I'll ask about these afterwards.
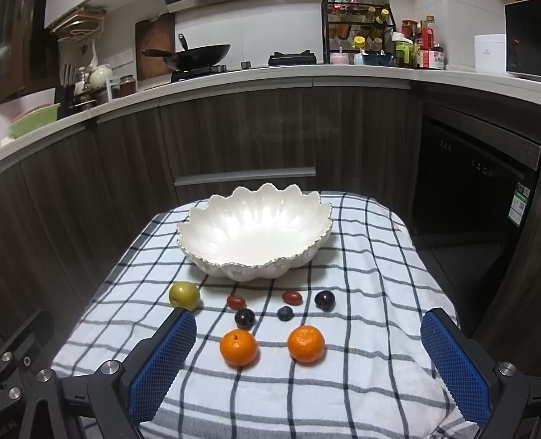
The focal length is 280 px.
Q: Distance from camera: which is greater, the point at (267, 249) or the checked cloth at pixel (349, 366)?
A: The point at (267, 249).
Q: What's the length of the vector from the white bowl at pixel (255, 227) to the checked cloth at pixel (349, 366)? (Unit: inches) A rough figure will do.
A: 14 inches.
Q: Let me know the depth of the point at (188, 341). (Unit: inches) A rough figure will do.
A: 4 inches.
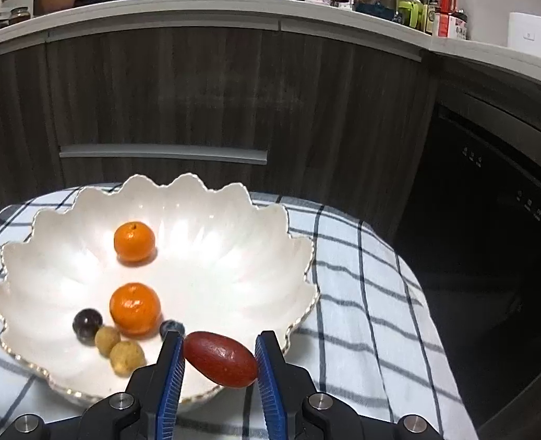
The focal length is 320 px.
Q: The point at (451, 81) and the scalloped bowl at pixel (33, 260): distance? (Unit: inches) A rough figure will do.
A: 33 inches.
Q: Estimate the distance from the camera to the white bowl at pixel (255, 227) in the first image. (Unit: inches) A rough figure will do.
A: 23 inches.
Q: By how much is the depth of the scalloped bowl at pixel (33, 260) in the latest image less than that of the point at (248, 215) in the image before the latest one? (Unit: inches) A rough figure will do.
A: 14 inches.
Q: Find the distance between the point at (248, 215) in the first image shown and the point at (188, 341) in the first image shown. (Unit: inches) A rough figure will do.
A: 20 inches.
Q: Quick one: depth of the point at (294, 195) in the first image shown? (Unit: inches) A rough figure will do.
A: 23 inches.
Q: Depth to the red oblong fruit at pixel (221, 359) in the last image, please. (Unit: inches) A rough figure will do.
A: 4 inches.
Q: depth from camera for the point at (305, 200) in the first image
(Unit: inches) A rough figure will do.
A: 22 inches.
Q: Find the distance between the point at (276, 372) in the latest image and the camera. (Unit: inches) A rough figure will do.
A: 4 inches.
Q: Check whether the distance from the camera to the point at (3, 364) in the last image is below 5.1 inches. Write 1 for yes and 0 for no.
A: 0
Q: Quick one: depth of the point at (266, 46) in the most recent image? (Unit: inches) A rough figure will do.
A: 26 inches.
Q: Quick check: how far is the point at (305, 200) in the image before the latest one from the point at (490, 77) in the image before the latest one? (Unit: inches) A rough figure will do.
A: 19 inches.
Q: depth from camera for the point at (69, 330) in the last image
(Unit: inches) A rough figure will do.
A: 9 inches.
